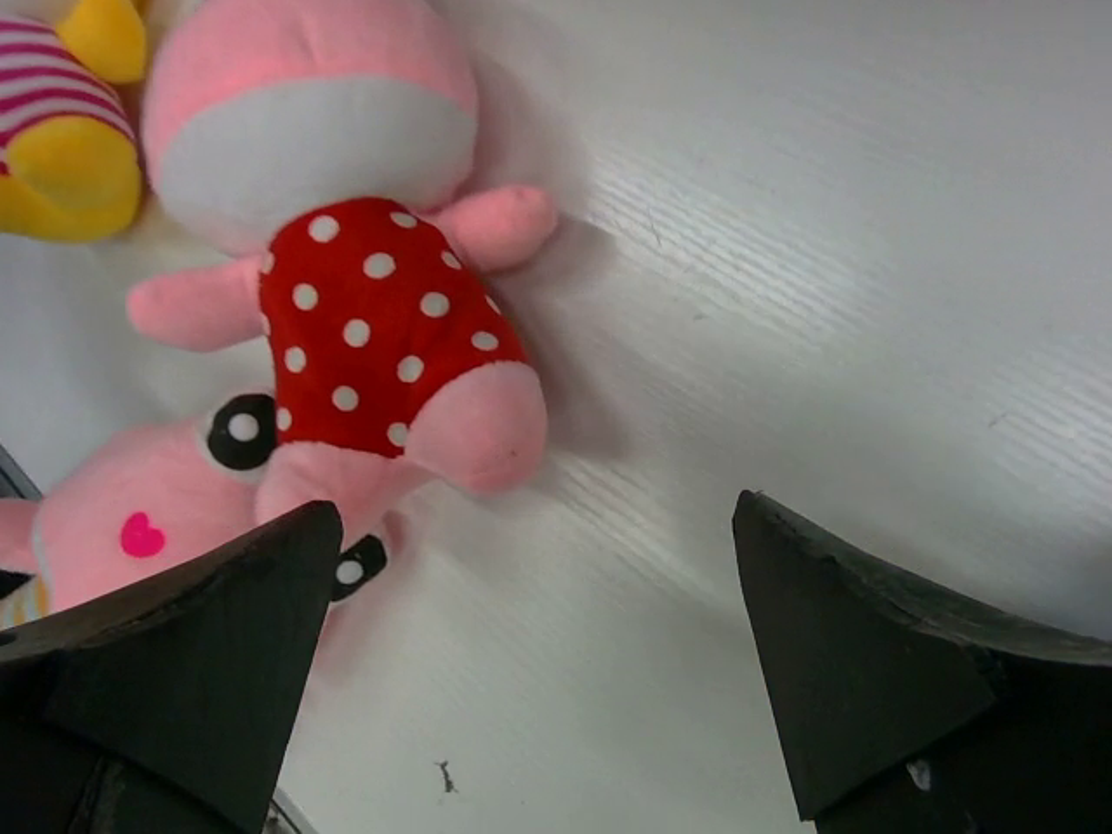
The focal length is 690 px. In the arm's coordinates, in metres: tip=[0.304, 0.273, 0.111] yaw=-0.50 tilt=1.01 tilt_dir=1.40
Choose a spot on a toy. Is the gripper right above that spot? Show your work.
Toy: at (315, 148)
Where the gripper would land: (667, 492)
Error right in the image ≈ -0.073 m
Error up in the image ≈ 0.099 m
Image right, in the arm's axes = (cos(yaw), sin(yaw)) = (cos(-0.50), sin(-0.50)) = (0.878, -0.479)
Image up, in the arm's axes = (-sin(yaw), cos(yaw)) = (0.479, 0.878)
Move = error right * image right + error up * image up = -0.073 * (0.878, -0.479) + 0.099 * (0.479, 0.878) = (-0.017, 0.122) m
Target = tip + move = (0.304, 0.273) + (-0.017, 0.122) = (0.287, 0.395) m
Distance to move = sqrt((-0.017)^2 + 0.122^2) = 0.123 m
Lined up (within 0.02 m)? 0.123 >= 0.02, so no
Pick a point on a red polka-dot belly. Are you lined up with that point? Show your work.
Red polka-dot belly: at (376, 313)
Where the gripper would land: (667, 492)
Error right in the image ≈ -0.062 m
Error up in the image ≈ 0.054 m
Image right, in the arm's axes = (cos(yaw), sin(yaw)) = (cos(-0.50), sin(-0.50)) = (0.878, -0.479)
Image up, in the arm's axes = (-sin(yaw), cos(yaw)) = (0.479, 0.878)
Move = error right * image right + error up * image up = -0.062 * (0.878, -0.479) + 0.054 * (0.479, 0.878) = (-0.029, 0.077) m
Target = tip + move = (0.304, 0.273) + (-0.029, 0.077) = (0.275, 0.350) m
Distance to move = sqrt((-0.029)^2 + 0.077^2) = 0.082 m
Lined up (within 0.02 m)? 0.082 >= 0.02, so no
